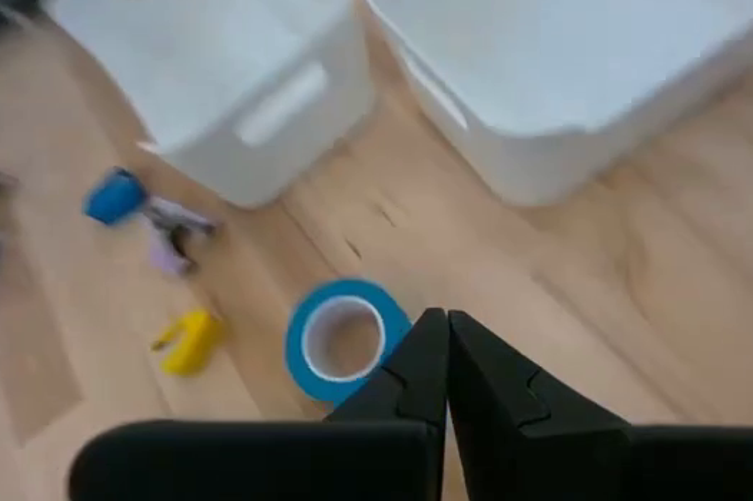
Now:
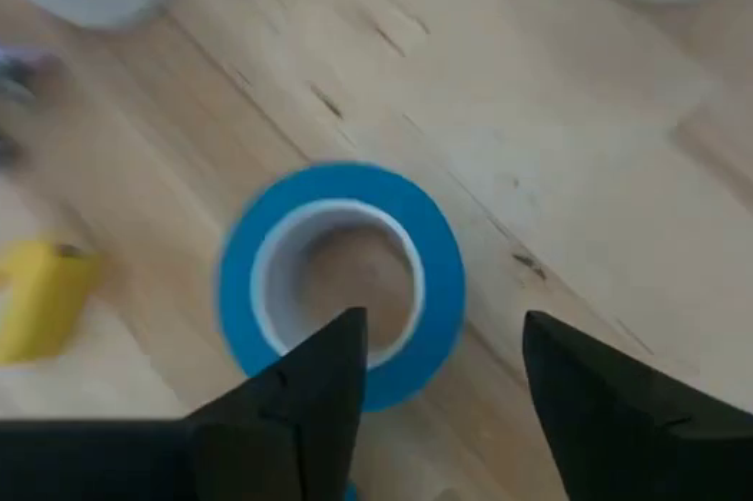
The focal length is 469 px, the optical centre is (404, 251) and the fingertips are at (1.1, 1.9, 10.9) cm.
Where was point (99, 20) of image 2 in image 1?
[248, 204]
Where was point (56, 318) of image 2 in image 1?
[199, 354]
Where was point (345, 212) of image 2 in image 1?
[353, 303]
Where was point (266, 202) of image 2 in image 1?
[315, 296]
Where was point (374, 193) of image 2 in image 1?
[364, 294]
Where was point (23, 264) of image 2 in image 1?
[194, 322]
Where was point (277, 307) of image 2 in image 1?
[315, 354]
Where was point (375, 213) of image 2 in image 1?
[367, 305]
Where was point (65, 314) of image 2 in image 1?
[204, 352]
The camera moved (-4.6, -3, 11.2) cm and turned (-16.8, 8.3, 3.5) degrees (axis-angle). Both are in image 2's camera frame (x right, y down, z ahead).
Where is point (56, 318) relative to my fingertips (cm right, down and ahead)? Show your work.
In image 1: (199, 354)
Lens distortion: small
With the camera's turn undone = (199, 354) rotated by (16.8, -8.3, -3.5) degrees = (121, 232)
Disparity in y = 232 - 318 = -86 px
Pixels from centre = 232 - 251 = -19 px
Depth = (focal length · move down - pixels from centre · move ahead) / disparity = (469 · (-3) - (-19) · 11.2) / (-86) = (-1407 - (-212.8)) / (-86) = -1194.2 / (-86) = 13.9 cm
Right of the camera = (x - centre x) · depth / focal length = (56 - 404) · 13.9 / 469 = -10.3 cm
Down from the camera = (y - centre y) · depth / focal length = (318 - 251) · 13.9 / 469 = 2.0 cm
From the fingertips = (right, down, depth) - fingertips = (-10.3, 2.0, 13.9) - (1.1, 1.9, 10.9) = (-11.4, 0.1, 3.0) cm
Between the fingers? no
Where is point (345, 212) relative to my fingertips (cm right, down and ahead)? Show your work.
In image 1: (353, 303)
Lens distortion: small
With the camera's turn undone = (353, 303) rotated by (16.8, -8.3, -3.5) degrees = (280, 169)
Disparity in x = 280 - 345 = -65 px
Pixels from centre = 280 - 404 = -124 px
Depth = (focal length · move right - pixels from centre · move ahead) / disparity = (469 · (-4.6) - (-124) · 11.2) / (-65) = (-2157.4 - (-1388.8)) / (-65) = -768.6 / (-65) = 11.8 cm
Right of the camera = (x - centre x) · depth / focal length = (345 - 404) · 11.8 / 469 = -1.5 cm
Down from the camera = (y - centre y) · depth / focal length = (212 - 251) · 11.8 / 469 = -1.0 cm
From the fingertips = (right, down, depth) - fingertips = (-1.5, -1.0, 11.8) - (1.1, 1.9, 10.9) = (-2.6, -2.9, 0.9) cm
Between the fingers? no
